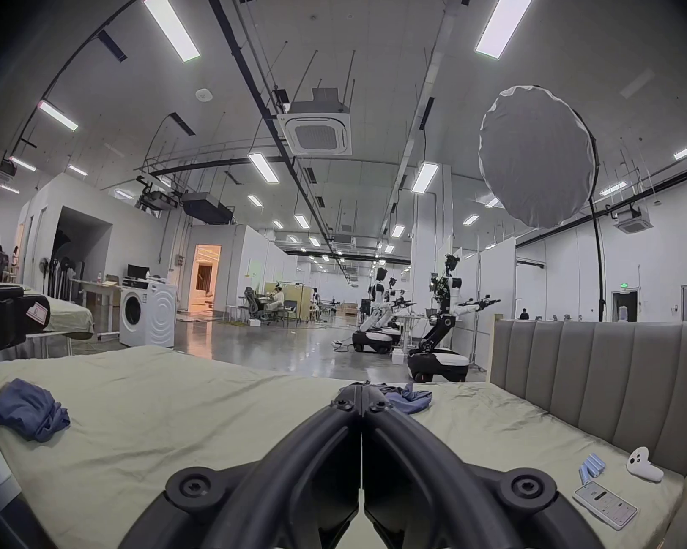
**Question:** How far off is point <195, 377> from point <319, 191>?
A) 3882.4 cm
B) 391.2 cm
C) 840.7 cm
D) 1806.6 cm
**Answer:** C

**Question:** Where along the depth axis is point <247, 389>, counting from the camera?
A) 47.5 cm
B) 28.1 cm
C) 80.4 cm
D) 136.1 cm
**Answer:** C

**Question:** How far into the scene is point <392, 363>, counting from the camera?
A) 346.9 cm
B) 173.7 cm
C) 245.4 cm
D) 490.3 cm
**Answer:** A

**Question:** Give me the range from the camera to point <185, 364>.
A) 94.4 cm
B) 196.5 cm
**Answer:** A

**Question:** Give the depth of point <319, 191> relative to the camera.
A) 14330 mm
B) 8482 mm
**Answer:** B

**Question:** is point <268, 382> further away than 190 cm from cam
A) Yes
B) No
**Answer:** B

